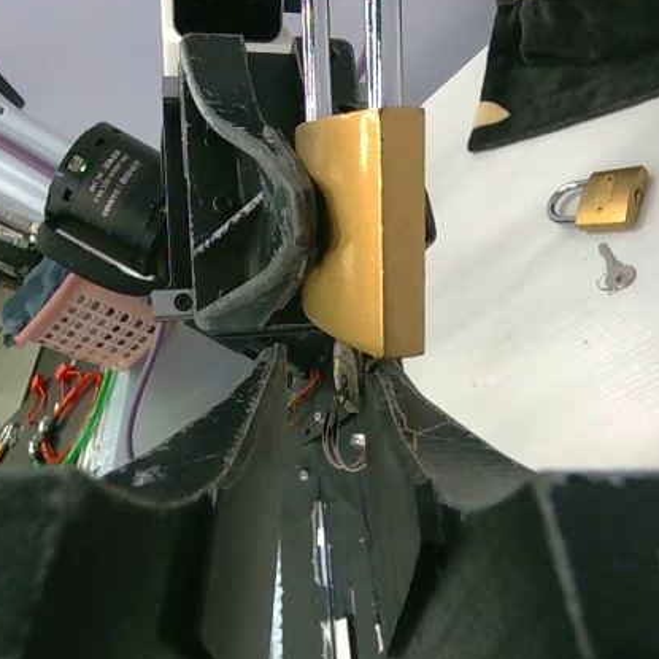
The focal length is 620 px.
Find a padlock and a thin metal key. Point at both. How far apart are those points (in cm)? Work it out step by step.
Padlock: pixel (613, 194), depth ≈ 44.0 cm
Thin metal key: pixel (616, 277), depth ≈ 42.3 cm
Offset in the image plane ≈ 5.9 cm
Depth offset = 44.0 - 42.3 = 1.7 cm
Straight-line distance = √(offset in the image plane² + depth offset²) = √(5.9² + 1.7²) = 6.1 cm
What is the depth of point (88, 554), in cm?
3.2
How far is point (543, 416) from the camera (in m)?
0.413
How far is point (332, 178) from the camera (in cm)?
12.3
